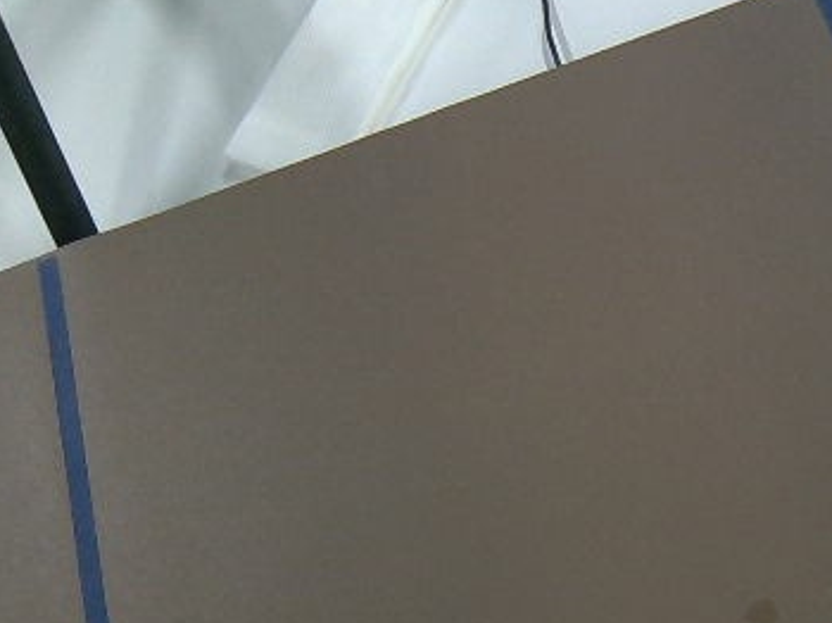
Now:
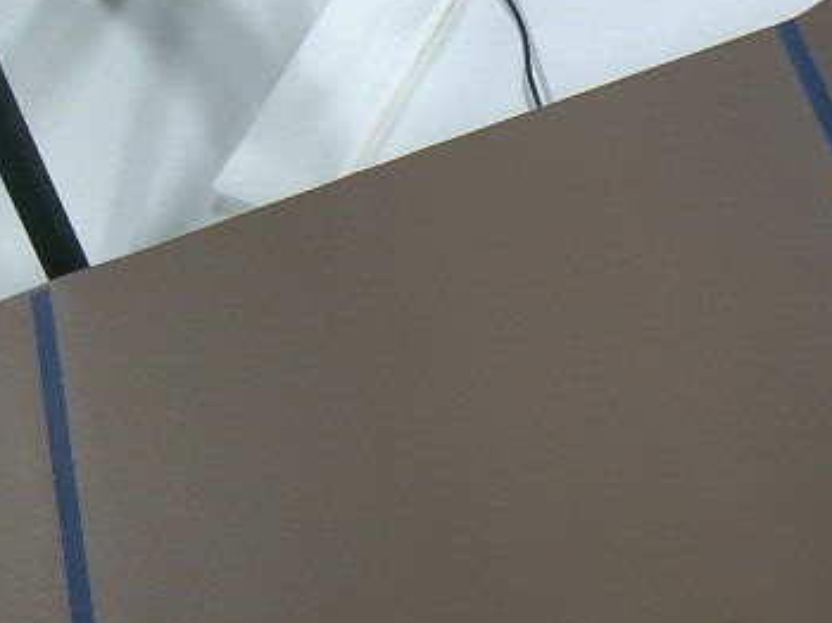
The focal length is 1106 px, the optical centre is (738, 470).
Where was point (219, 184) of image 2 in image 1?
[231, 149]
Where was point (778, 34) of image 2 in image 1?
out of view
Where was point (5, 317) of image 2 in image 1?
[13, 285]
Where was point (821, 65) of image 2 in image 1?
out of view
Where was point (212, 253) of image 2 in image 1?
[223, 218]
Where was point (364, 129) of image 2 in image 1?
[380, 91]
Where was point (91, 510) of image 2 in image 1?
[102, 483]
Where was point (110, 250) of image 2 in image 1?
[119, 217]
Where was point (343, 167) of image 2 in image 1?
[358, 129]
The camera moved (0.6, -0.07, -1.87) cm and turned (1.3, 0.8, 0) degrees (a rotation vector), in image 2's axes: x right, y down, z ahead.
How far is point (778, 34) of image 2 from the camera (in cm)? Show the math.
Same point in image 1: out of view, so can't triangulate
Estimated depth ≈ 56.3 cm
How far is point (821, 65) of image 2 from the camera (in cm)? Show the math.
Same point in image 1: out of view, so can't triangulate
Estimated depth ≈ 55.4 cm
